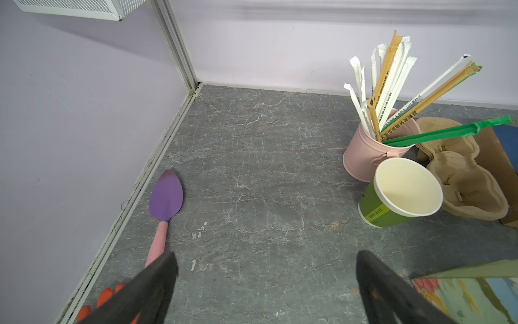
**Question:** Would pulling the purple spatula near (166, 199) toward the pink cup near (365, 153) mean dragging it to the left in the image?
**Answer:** No

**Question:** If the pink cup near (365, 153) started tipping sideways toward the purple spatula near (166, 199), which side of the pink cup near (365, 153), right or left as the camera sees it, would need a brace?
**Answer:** Left

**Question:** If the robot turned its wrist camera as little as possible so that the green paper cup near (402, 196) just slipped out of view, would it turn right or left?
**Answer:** Left

